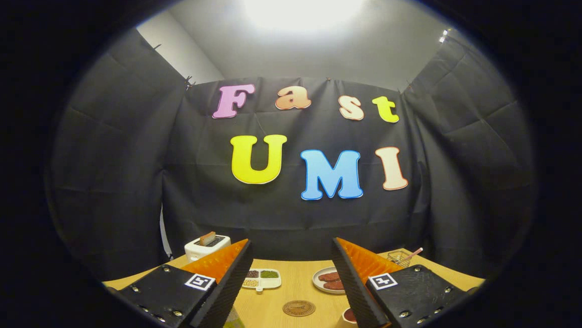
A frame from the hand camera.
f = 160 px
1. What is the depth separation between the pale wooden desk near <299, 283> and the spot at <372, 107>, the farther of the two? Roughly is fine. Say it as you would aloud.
Fifty-seven centimetres.
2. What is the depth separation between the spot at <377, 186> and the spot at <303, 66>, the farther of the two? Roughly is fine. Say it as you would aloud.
One hundred centimetres.
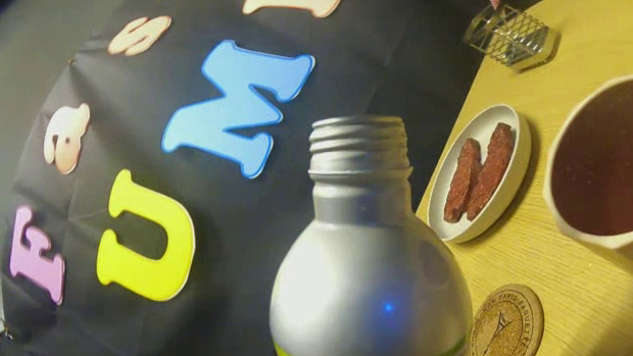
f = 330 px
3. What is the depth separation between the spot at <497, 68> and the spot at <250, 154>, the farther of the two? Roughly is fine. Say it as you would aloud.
Twenty centimetres.
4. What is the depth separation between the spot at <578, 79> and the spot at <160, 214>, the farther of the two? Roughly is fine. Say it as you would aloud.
Forty-five centimetres.
